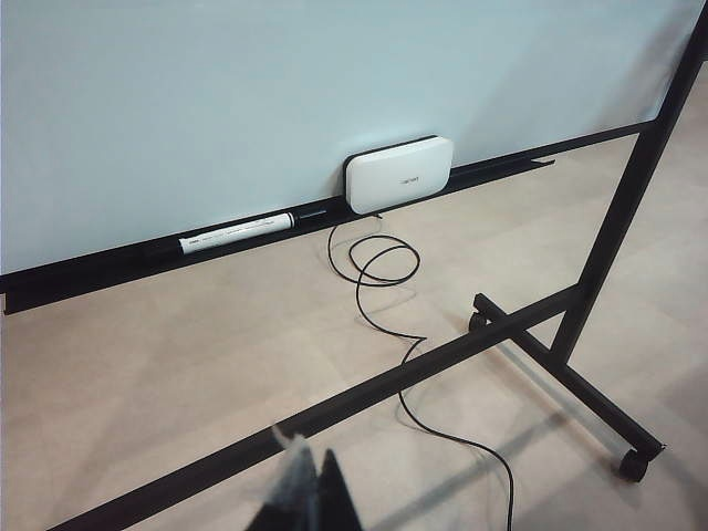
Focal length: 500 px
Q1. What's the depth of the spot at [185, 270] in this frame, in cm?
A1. 150.4

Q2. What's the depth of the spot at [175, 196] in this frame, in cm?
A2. 43.4

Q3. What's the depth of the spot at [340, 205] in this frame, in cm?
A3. 52.2

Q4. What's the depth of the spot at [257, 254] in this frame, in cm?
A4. 158.3

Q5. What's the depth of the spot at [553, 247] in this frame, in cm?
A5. 172.1

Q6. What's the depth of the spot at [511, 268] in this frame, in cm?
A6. 160.1

